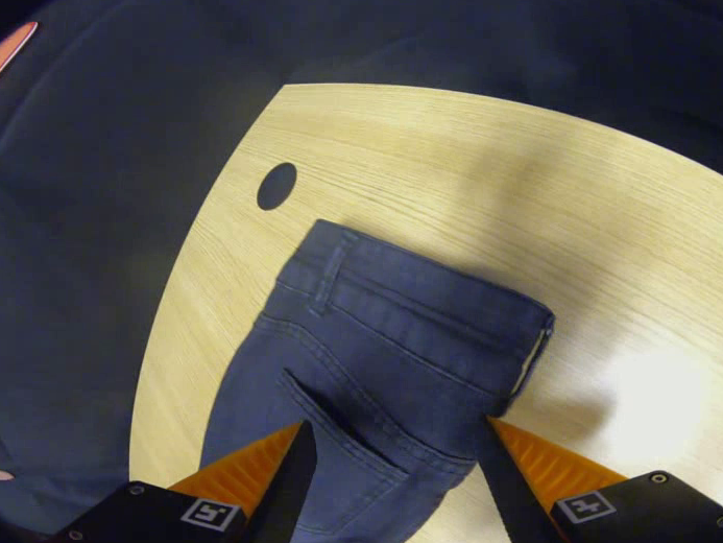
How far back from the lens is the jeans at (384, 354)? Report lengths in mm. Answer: I'd say 187 millimeters.
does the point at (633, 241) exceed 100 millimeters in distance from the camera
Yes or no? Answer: yes
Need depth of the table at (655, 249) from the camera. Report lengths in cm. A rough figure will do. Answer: 13 centimeters from the camera.
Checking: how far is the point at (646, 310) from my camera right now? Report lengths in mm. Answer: 127 millimeters, roughly.
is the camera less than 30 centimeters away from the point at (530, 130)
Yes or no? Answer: yes
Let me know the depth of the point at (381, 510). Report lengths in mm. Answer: 151 millimeters or so.
